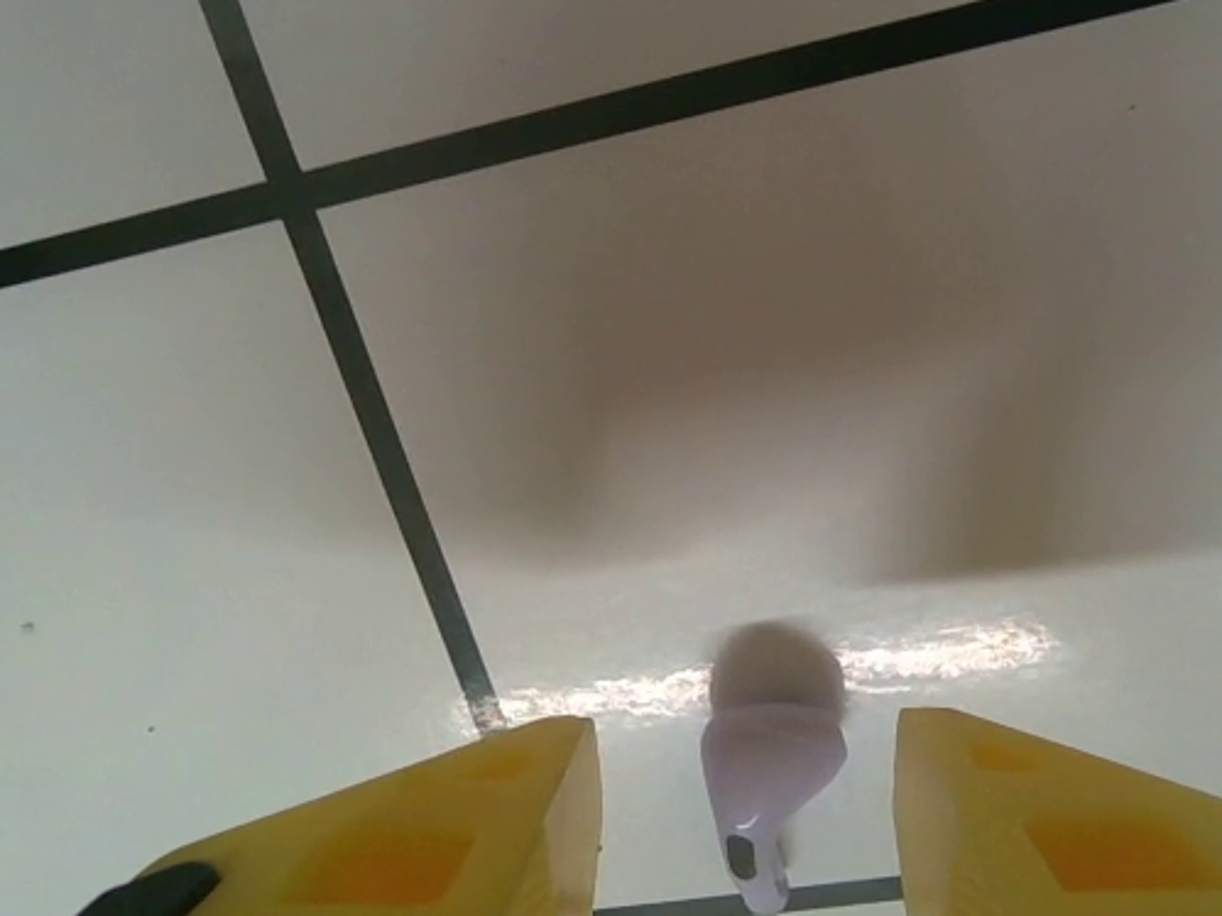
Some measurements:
The tiled desk at (970, 128) lies at roughly 9.1 centimeters from the camera.
The glossy lilac earbud at (772, 748) is approximately 1.6 centimeters in width.
